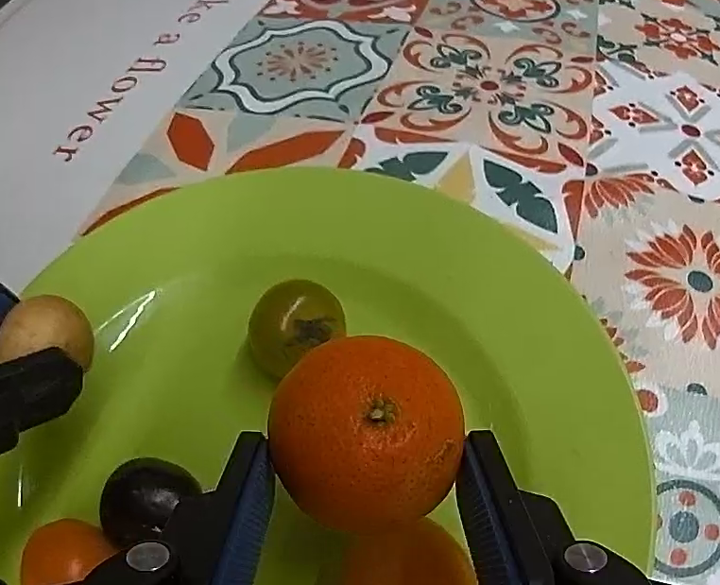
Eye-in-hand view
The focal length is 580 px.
Taking depth into account, what's the distance between the spot at pixel column 313, row 336 and the spot at pixel column 601, row 464 in inches?
3.4 inches.

What is the distance between the spot at pixel column 393, row 398 and the spot at pixel column 288, row 559, measured point to point in inches?
2.8 inches.

Depth reading at the spot at pixel column 462, row 181 in inches?
8.8 inches.

Find the depth of the spot at pixel column 245, row 307. (in inches)
7.5 inches.

What depth would a depth sensor at the camera report for the spot at pixel column 288, row 559 in inches?
5.8 inches.

Could you estimate how far the spot at pixel column 313, row 336 is from the camera in inches?
6.4 inches.

I'd like the distance from the camera to the spot at pixel column 601, row 464. (in inches)
5.4 inches.

Camera distance of the spot at pixel column 210, row 399 in inches?
6.9 inches.

